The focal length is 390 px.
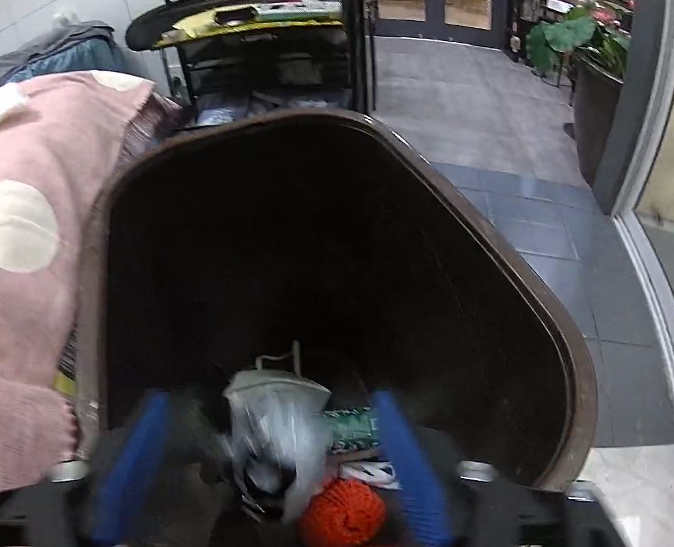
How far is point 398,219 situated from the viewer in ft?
0.87

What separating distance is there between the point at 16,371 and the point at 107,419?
0.141ft

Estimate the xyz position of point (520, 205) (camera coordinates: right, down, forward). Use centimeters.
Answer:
(67.5, -25.2, 129.7)

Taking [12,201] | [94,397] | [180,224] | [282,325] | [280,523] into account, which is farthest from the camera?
[282,325]

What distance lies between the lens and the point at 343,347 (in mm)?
469

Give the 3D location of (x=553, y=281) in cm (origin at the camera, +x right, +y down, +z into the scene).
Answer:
(64.5, 1.2, 102.8)

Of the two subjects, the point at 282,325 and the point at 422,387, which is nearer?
the point at 422,387

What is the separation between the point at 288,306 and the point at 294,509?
0.21 meters

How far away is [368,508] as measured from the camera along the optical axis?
321 millimetres

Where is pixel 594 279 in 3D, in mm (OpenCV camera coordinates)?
(815, 2, 1024)

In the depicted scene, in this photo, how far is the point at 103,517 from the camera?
54 millimetres

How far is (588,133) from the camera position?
4.770 feet

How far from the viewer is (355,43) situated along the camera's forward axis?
24.00 inches

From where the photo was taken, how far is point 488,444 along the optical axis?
197 millimetres

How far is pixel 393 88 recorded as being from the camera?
2384 millimetres

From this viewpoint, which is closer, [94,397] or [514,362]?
[94,397]

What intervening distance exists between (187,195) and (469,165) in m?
1.64

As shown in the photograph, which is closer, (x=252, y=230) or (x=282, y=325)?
(x=252, y=230)

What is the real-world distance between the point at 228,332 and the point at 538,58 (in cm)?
187.9

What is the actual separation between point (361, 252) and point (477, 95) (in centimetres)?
252.2

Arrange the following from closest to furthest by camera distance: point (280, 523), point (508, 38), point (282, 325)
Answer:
point (280, 523)
point (282, 325)
point (508, 38)

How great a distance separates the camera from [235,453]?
0.35 meters

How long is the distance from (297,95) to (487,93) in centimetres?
222.9
